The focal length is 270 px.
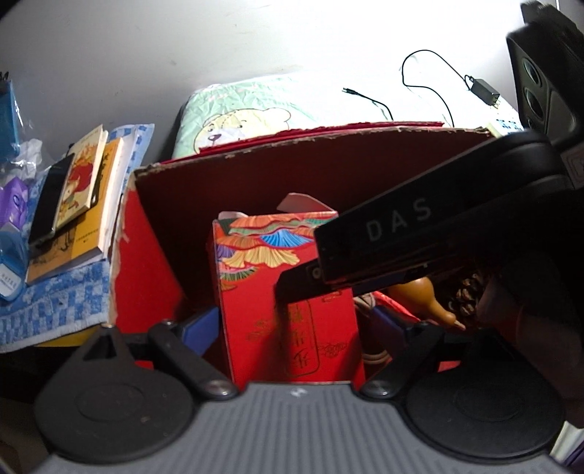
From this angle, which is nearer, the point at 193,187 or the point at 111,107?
the point at 193,187

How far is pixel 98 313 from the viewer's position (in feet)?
0.814

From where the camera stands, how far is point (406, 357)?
7.3cm

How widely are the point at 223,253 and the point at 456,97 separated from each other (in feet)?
2.009

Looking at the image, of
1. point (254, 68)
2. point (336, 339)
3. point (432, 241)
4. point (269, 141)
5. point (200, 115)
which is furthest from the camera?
point (254, 68)

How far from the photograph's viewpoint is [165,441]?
3.9cm

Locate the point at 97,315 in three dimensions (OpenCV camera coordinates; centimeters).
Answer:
(-24.1, 8.7, 24.7)

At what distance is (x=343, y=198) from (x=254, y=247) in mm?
104

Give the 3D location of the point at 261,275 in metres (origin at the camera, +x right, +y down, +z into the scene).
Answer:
(-0.022, 0.019, 0.154)

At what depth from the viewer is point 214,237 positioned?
15.5cm

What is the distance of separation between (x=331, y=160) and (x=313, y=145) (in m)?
0.022

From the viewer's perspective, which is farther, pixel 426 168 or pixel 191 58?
pixel 191 58

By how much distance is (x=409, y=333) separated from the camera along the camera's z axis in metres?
0.098

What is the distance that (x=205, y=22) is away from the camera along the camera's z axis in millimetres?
368

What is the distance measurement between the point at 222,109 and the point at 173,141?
0.732 feet

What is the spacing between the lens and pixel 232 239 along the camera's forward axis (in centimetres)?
15.7

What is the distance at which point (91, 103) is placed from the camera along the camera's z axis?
16.26 inches

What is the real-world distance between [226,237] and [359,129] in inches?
4.60

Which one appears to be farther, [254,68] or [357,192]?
[254,68]

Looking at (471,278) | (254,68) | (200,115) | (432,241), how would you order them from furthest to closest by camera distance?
(254,68)
(200,115)
(471,278)
(432,241)

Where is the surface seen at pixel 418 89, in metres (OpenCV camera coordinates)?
(0.256, -0.331, 0.481)

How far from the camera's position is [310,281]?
0.129 m

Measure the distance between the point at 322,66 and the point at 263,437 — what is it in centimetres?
63.2
